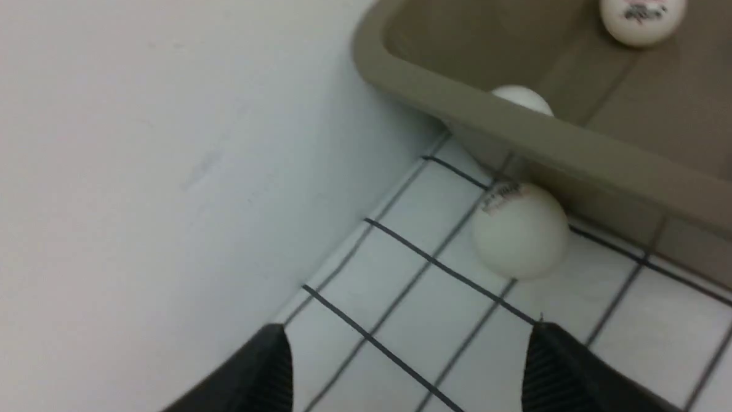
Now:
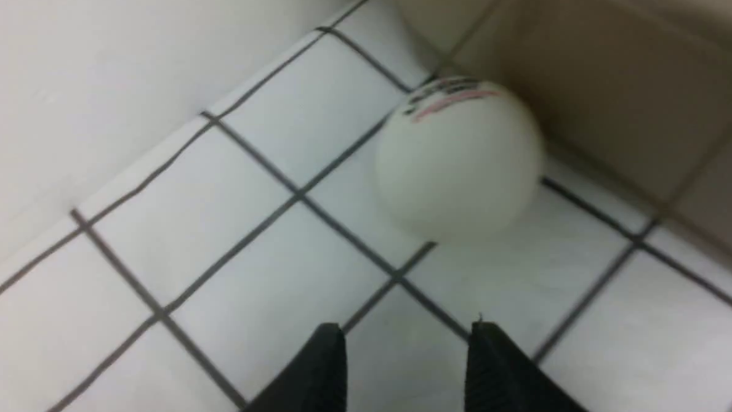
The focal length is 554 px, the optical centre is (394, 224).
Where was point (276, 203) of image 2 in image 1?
[419, 266]
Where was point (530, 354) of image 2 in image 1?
[583, 339]
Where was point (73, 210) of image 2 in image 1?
[304, 285]
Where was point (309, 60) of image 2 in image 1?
[424, 177]
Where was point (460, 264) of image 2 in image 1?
[535, 288]
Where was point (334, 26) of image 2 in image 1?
[433, 155]
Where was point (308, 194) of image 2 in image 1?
[436, 259]
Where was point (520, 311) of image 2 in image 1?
[575, 311]
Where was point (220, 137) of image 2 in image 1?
[380, 232]
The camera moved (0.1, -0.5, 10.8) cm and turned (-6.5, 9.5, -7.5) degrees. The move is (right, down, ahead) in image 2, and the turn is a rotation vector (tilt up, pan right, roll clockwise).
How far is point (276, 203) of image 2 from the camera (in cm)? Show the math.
In image 1: (419, 266)
Lens distortion: small
Corrected for the turn = (419, 266) rotated by (6.5, -9.5, 7.5) degrees = (325, 200)
Disparity in x = 325 - 276 = 49 px
Pixels from centre = 325 - 394 = -69 px
Depth = (focal length * move right - pixels from centre * move ahead) / disparity = (554 * 0.1 - (-69) * 10.8) / 49 = (55.4 - (-745.2)) / 49 = 800.6 / 49 = 16.3 cm
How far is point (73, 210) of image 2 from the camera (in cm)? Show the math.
In image 1: (304, 285)
Lens distortion: small
Corrected for the turn = (304, 285) rotated by (6.5, -9.5, 7.5) degrees = (204, 204)
Disparity in x = 204 - 73 = 131 px
Pixels from centre = 204 - 394 = -190 px
Depth = (focal length * move right - pixels from centre * move ahead) / disparity = (554 * 0.1 - (-190) * 10.8) / 131 = (55.4 - (-2052)) / 131 = 2107.4 / 131 = 16.1 cm
